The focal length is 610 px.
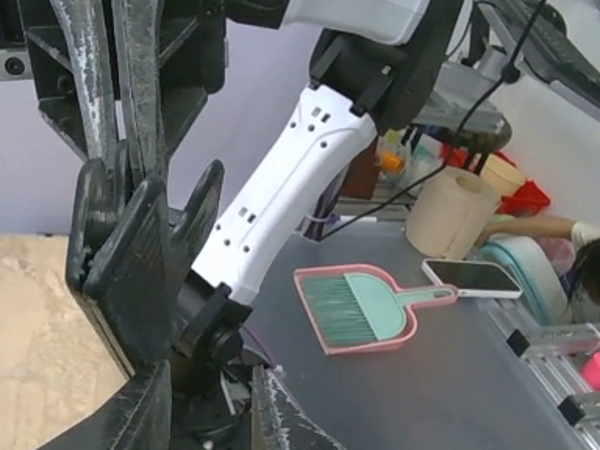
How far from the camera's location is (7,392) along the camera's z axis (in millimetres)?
540

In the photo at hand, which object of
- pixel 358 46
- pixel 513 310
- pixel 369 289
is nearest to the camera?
pixel 358 46

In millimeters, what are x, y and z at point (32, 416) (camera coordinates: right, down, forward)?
(-248, 176, 529)

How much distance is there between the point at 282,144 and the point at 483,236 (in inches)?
24.07

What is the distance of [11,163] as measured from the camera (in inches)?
27.79

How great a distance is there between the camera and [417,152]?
1132mm

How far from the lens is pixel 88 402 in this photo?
1.844ft

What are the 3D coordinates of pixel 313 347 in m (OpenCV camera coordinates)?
(0.015, 0.146, 0.717)

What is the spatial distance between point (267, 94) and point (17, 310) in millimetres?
398

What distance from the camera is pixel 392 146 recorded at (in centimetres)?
108.5

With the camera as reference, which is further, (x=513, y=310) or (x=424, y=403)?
(x=513, y=310)

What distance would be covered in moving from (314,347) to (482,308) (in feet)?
1.00

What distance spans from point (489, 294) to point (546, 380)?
15.0cm

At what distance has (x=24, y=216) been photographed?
2.463 feet

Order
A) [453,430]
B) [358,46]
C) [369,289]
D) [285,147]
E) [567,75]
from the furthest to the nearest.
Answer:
[369,289] → [453,430] → [567,75] → [285,147] → [358,46]

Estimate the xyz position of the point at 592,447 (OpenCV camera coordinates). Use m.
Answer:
(0.348, 0.266, 0.734)

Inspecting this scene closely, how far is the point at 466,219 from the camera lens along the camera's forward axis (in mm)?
930

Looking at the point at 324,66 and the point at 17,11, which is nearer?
the point at 17,11

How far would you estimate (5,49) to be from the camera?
18.9 centimetres

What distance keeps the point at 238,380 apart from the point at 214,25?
1.636 ft

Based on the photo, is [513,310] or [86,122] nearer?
[86,122]

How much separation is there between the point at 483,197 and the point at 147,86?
0.85 meters

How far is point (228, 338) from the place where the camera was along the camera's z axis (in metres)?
0.53
